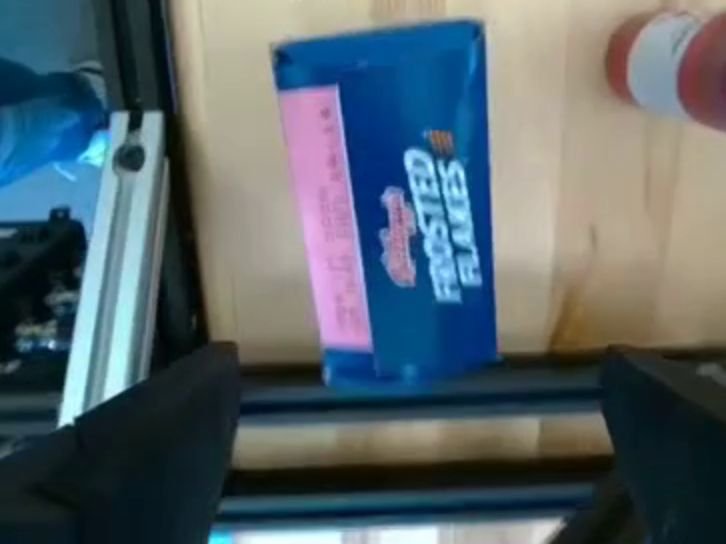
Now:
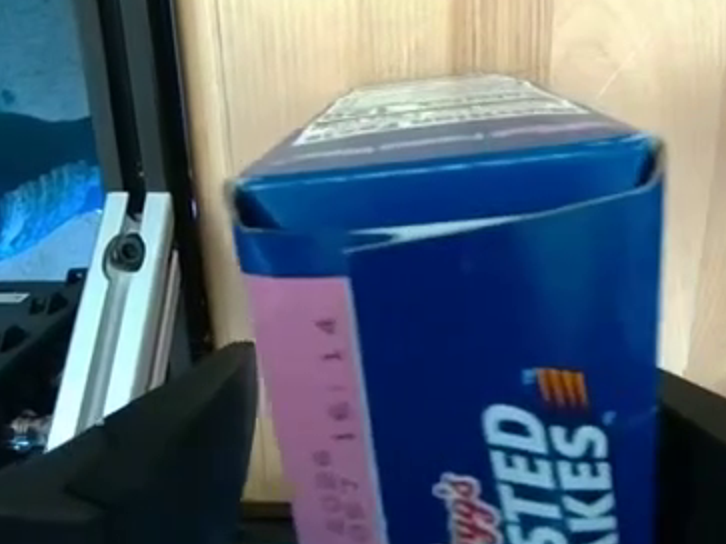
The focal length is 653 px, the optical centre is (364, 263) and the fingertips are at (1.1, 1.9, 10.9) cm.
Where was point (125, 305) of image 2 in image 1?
[131, 198]
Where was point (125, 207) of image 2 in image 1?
[126, 123]
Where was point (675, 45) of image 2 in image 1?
[533, 1]
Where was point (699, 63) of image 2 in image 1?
[550, 14]
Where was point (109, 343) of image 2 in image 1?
[120, 232]
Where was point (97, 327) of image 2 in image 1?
[110, 217]
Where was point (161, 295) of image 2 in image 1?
[157, 194]
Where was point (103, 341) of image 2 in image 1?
[115, 230]
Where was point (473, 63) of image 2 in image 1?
[388, 12]
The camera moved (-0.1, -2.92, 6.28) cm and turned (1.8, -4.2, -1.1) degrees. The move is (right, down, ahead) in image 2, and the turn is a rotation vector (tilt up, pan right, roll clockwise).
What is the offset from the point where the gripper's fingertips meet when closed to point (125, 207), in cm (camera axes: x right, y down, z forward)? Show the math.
In image 1: (126, 123)
Lens distortion: small
Corrected for the turn = (126, 123) rotated by (-1.8, 4.2, 1.1) degrees = (183, 143)
Parallax in y = 143 − 207 = -64 px
Pixels from centre = 143 − 263 = -120 px
Depth = (focal length × move down − pixels from centre × move ahead) / parallax = (653 × (-2.92) − (-120) × 6.28) / (-64) = (-1906.76 − (-753.6)) / (-64) = -1153.16 / (-64) = 18.0 cm
Right of the camera = (x − centre x) × depth / focal length = (125 − 364) × 18.0 / 653 = -6.6 cm
Down from the camera = (y − centre y) × depth / focal length = (207 − 263) × 18.0 / 653 = -1.5 cm
Offset = (right, down, depth) − fingertips = (-6.6, -1.5, 18.0) − (1.1, 1.9, 10.9) = (-7.7, -3.4, 7.1) cm
Between the fingers? no
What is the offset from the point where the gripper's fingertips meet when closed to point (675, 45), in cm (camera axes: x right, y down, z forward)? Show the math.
In image 1: (533, 1)
Lens distortion: small
Corrected for the turn = (533, 1) rotated by (-1.8, 4.2, 1.1) degrees = (588, 23)
Parallax in x = 588 − 675 = -87 px
Pixels from centre = 588 − 364 = 224 px
Depth = (focal length × move right − pixels from centre × move ahead) / parallax = (653 × (-0.1) − 224 × 6.28) / (-87) = (-65.3 − 1406.72) / (-87) = -1472.02 / (-87) = 16.9 cm
Right of the camera = (x − centre x) × depth / focal length = (675 − 364) × 16.9 / 653 = 8.0 cm
Down from the camera = (y − centre y) × depth / focal length = (45 − 263) × 16.9 / 653 = -5.6 cm
Offset = (right, down, depth) − fingertips = (8.0, -5.6, 16.9) − (1.1, 1.9, 10.9) = (6.9, -7.5, 6.0) cm
Between the fingers? no
